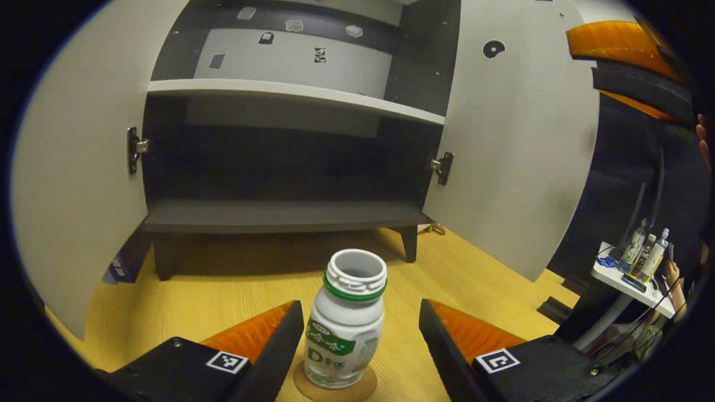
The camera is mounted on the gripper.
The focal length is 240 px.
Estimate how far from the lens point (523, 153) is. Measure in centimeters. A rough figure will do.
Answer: Around 24 cm.
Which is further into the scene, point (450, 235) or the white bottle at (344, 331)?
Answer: The farther one is point (450, 235).
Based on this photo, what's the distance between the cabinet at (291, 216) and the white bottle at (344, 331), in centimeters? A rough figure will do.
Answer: That's roughly 24 cm.
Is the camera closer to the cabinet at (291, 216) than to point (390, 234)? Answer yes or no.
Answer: yes
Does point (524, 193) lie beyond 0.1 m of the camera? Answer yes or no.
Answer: yes
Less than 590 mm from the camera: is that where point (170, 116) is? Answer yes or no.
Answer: yes
